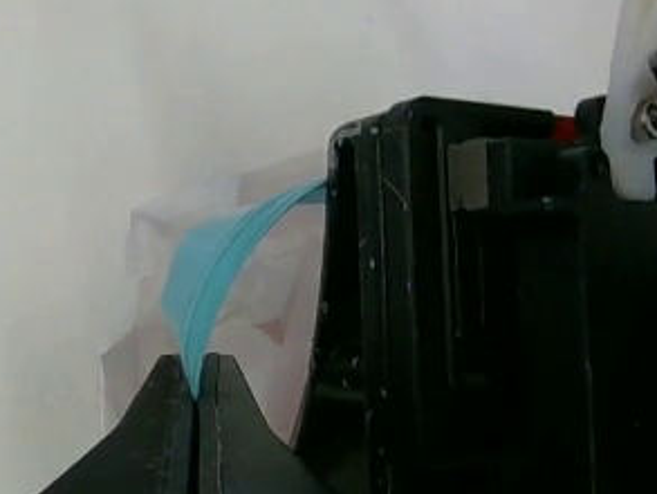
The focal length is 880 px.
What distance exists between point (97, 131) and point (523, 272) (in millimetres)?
180

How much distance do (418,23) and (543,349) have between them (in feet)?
0.65

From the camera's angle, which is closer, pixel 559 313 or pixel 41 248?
pixel 559 313

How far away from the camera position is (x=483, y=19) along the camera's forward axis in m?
0.30

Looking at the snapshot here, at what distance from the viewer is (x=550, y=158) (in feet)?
0.39

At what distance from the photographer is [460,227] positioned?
12.3cm

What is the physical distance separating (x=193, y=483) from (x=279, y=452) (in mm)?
12

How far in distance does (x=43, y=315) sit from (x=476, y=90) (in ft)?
0.50

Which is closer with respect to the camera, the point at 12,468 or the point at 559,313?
the point at 559,313

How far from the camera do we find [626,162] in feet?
0.40

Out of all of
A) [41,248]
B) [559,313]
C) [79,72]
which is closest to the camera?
[559,313]

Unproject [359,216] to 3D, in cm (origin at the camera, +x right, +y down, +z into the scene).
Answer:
(0.4, -0.5, 13.5)

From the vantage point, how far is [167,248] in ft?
0.82

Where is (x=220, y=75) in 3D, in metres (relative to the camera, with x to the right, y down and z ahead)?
(-0.035, -0.055, 0.281)

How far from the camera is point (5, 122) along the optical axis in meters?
0.27

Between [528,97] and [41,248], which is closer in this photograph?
[41,248]

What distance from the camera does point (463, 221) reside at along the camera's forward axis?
0.406ft

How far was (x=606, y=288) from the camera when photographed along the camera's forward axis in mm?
113

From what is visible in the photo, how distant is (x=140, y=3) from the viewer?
0.29 meters

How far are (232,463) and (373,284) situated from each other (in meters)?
0.04

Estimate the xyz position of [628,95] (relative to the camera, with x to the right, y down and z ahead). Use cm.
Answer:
(3.9, -2.0, 12.3)

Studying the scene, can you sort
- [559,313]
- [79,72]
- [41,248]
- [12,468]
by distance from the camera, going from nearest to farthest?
[559,313], [12,468], [41,248], [79,72]

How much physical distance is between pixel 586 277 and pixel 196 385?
0.179 feet
